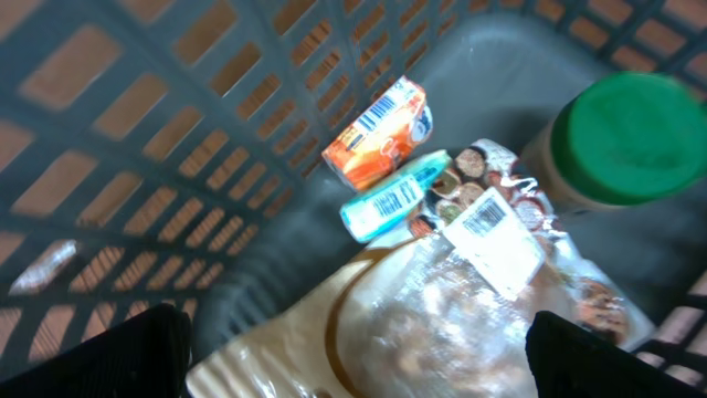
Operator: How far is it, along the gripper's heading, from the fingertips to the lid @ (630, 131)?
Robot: 10.4 cm
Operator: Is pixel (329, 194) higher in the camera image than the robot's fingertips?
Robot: yes
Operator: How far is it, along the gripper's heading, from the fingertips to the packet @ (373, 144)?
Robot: 14.7 cm
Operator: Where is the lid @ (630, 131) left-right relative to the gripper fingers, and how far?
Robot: 13.8 cm right
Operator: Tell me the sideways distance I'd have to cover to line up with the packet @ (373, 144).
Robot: 1.3 cm right
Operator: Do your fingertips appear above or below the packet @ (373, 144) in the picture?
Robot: below
